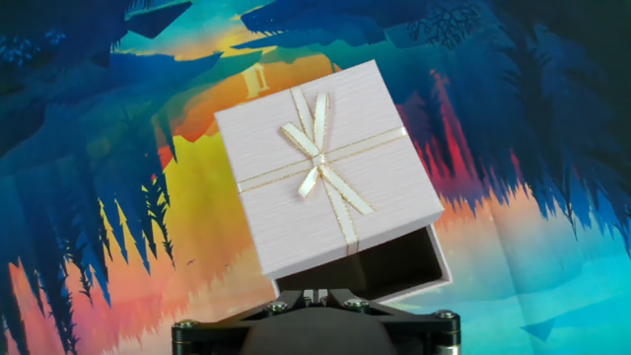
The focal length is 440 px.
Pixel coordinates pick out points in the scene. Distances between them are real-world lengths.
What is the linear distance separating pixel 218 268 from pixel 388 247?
0.170m

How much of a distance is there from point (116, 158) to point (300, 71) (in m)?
0.202

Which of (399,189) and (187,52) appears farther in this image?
(187,52)

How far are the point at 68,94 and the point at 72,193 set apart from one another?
3.88 inches

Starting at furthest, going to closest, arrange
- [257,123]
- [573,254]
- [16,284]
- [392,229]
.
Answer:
[573,254] > [16,284] > [257,123] > [392,229]

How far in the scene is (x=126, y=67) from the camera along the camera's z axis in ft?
1.463

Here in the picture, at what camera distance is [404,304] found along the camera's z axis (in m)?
0.449

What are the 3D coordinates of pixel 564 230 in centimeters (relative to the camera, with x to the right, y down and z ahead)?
(25.3, 4.8, 46.1)

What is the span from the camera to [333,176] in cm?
36.6

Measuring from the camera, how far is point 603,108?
469mm

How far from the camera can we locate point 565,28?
1.543 feet

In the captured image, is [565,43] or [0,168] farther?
[565,43]

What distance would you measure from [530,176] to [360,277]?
20.6cm

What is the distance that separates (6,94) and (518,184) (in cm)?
52.2

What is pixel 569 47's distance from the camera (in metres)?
0.470

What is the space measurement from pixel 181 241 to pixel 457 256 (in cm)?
27.8

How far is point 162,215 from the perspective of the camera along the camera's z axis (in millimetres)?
442

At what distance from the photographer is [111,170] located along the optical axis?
441 millimetres

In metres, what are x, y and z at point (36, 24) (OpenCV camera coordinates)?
(-0.281, -0.159, 0.443)

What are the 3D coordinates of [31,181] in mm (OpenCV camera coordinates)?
(-282, -2, 436)

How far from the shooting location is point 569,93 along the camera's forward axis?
1.534 ft

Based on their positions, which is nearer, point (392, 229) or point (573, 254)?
point (392, 229)

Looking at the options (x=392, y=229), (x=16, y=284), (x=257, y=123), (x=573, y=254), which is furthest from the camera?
(x=573, y=254)
